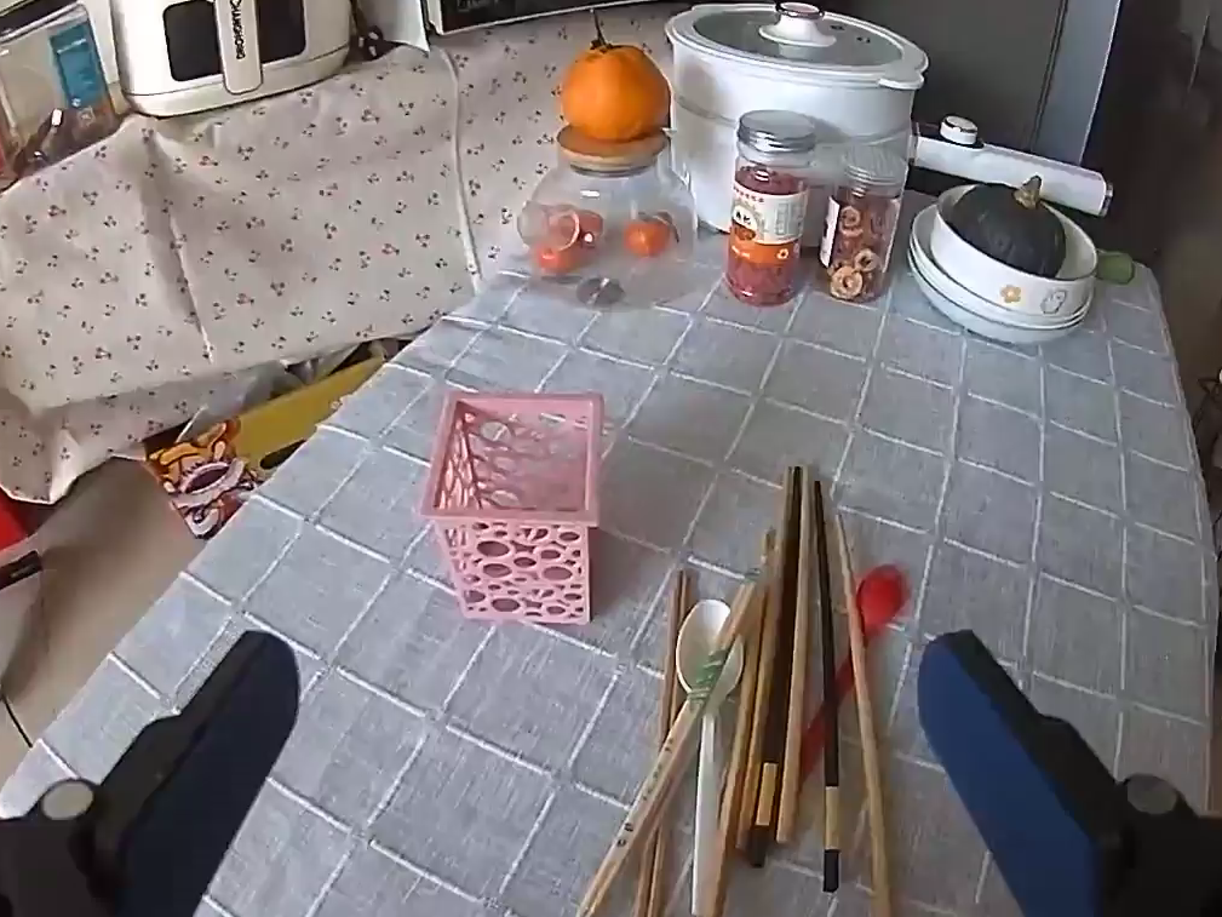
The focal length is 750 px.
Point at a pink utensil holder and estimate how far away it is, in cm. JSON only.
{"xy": [514, 468], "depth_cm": 39.2}
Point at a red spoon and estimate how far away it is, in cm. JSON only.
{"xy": [883, 588], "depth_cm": 38.8}
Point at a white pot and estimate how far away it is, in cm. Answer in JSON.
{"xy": [850, 74], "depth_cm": 50.5}
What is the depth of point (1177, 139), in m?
0.89
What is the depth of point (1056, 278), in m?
0.52
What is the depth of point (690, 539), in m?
0.42
